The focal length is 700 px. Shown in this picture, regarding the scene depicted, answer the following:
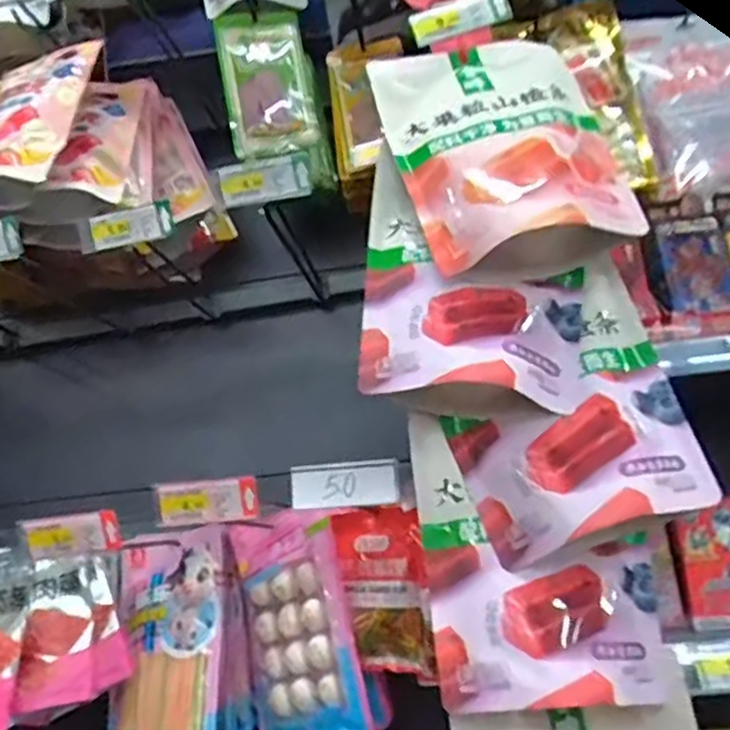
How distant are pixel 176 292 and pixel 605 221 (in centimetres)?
69.7

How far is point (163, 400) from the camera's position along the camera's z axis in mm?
1175

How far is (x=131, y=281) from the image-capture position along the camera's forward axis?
41.16 inches

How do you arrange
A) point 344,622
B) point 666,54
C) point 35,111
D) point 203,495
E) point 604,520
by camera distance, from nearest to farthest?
point 604,520 → point 203,495 → point 344,622 → point 35,111 → point 666,54

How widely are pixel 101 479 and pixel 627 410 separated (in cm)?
93.9

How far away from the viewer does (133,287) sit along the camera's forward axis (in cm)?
105.0

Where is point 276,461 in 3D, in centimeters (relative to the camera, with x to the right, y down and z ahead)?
(-15.1, 16.4, 118.8)

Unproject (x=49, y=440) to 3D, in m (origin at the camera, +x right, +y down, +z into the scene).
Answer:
(-0.529, 0.127, 1.175)

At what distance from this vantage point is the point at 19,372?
1138 mm

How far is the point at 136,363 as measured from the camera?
3.772 ft

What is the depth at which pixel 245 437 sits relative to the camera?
1.184 m

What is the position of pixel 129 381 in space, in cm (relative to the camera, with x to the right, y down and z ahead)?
(-39.2, 2.7, 116.3)

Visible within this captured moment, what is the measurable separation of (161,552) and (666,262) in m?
0.697

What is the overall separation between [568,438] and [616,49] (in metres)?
0.623

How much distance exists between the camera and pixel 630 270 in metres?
0.704

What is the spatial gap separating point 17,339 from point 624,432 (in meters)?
0.953

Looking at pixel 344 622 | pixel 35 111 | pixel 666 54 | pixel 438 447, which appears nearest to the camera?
pixel 438 447

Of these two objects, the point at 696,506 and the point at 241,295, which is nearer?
the point at 696,506

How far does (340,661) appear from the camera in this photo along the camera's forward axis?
760mm

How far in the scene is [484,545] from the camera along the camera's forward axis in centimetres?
54.4

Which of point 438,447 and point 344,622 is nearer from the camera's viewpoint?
point 438,447

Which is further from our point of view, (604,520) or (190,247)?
(190,247)

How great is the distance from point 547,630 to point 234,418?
76.1 centimetres
